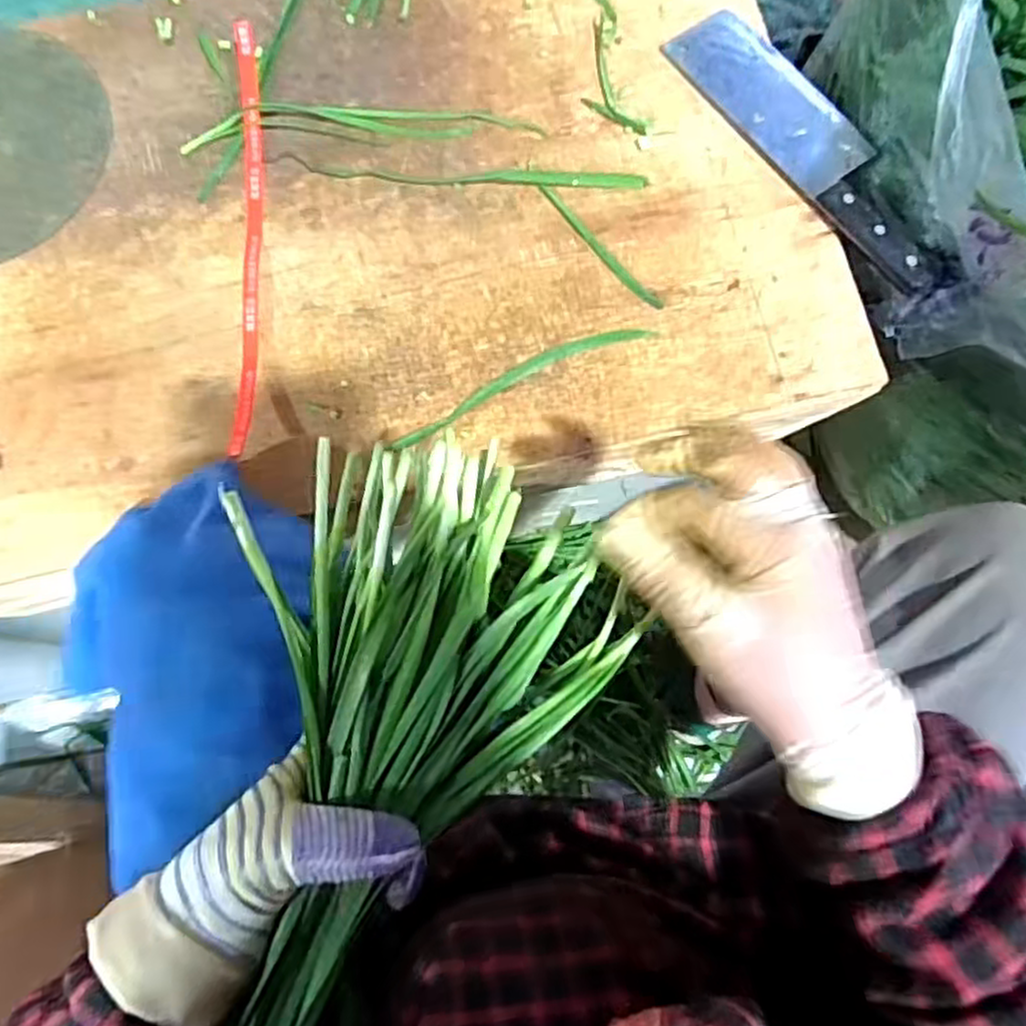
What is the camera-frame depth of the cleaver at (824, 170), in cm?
54.1
